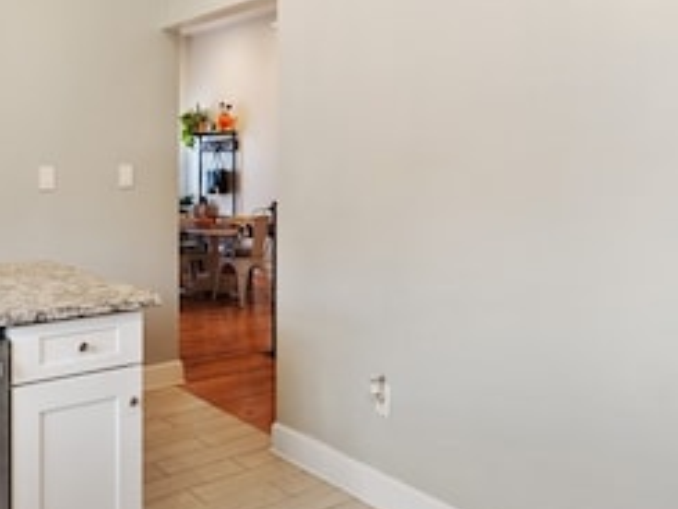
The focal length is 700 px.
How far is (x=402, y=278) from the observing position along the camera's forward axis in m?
2.71

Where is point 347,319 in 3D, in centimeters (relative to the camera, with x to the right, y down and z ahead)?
(1, 25, 295)

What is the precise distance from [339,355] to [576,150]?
1317 mm

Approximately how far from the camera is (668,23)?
1924 millimetres

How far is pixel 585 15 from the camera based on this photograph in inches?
81.7

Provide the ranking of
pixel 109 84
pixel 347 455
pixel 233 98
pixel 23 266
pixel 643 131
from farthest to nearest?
pixel 233 98, pixel 109 84, pixel 347 455, pixel 23 266, pixel 643 131

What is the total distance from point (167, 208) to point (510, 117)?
7.86 ft

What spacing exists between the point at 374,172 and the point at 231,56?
19.1ft

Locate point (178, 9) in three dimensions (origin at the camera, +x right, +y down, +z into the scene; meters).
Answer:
(-0.92, -1.39, 3.70)

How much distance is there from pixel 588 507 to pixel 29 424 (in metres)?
1.60

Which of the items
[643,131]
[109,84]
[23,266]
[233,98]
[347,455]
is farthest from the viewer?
[233,98]

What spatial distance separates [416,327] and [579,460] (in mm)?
679

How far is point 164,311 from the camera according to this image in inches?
161

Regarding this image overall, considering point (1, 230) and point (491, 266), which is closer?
point (491, 266)

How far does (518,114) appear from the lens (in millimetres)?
2264

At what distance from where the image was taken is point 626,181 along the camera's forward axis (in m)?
2.06

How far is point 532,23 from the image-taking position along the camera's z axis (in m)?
2.19

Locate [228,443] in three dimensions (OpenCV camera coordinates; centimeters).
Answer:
(-55, 86, 334)

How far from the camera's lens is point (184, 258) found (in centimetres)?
689

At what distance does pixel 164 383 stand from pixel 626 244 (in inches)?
111

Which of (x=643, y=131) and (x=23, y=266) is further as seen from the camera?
(x=23, y=266)

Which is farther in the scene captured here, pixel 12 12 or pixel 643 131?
pixel 12 12

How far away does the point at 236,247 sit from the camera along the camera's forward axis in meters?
6.72
